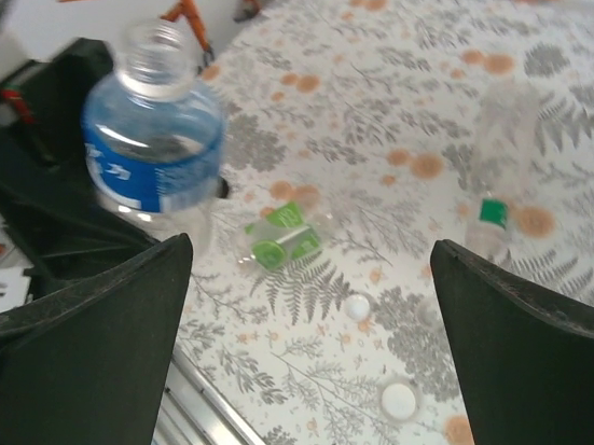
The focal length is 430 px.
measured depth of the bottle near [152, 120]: 181 mm
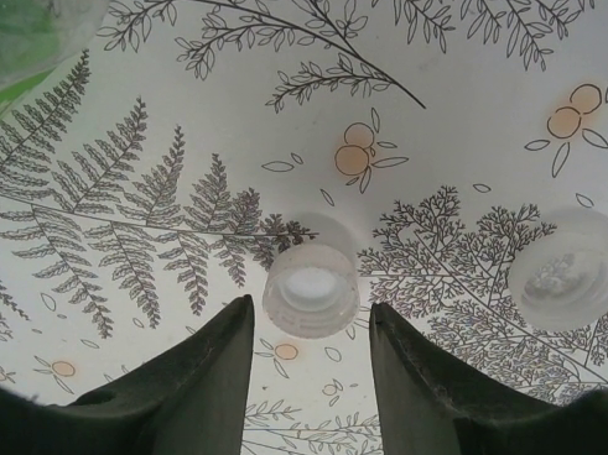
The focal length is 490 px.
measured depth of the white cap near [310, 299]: 169 mm
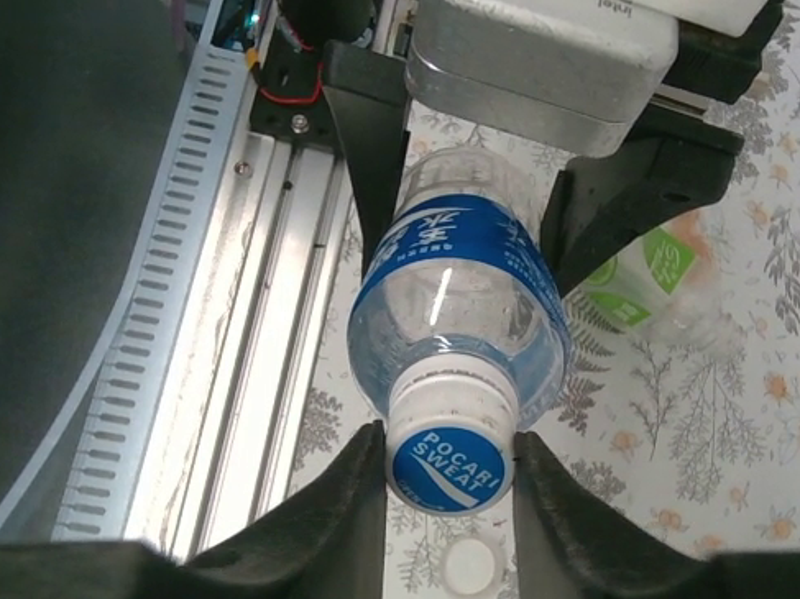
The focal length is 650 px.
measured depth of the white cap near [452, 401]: 136 mm
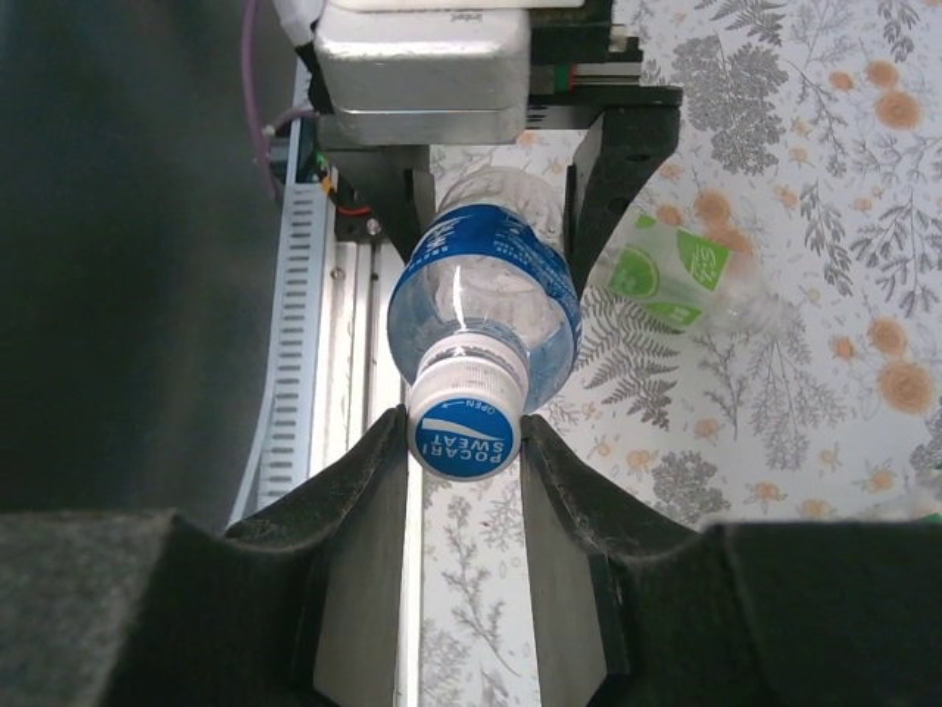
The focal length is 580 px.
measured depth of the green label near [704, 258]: 425 mm
